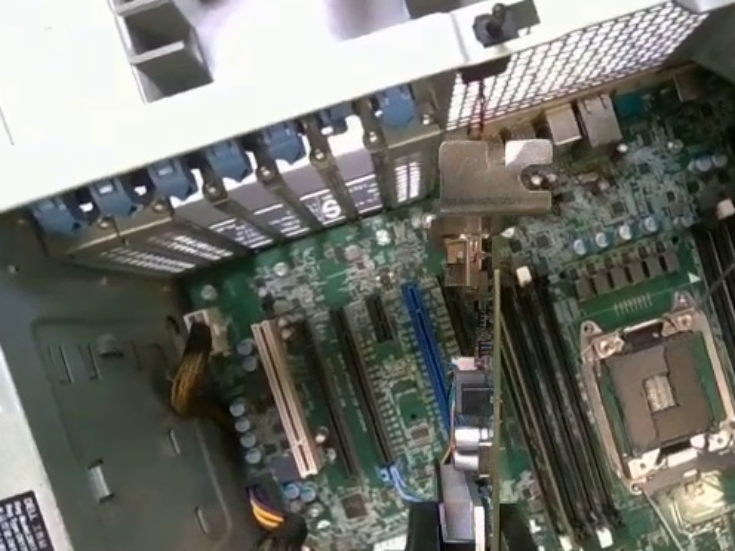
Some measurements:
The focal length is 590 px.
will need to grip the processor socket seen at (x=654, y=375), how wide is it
approx. 7.7 cm
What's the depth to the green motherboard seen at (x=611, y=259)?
approx. 32.1 cm
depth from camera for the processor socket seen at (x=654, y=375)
approx. 32.3 cm
